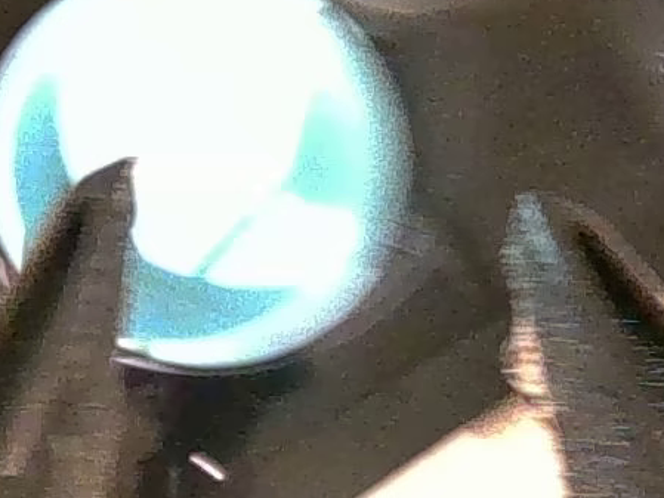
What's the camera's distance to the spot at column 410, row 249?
I'd say 35.0 cm.

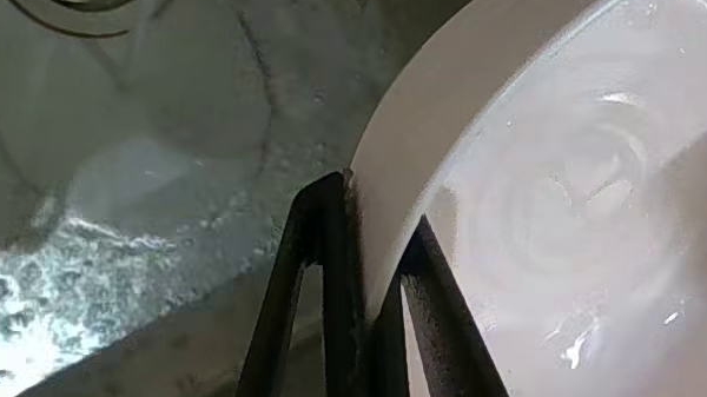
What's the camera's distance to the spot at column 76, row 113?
I'd say 43.7 cm.

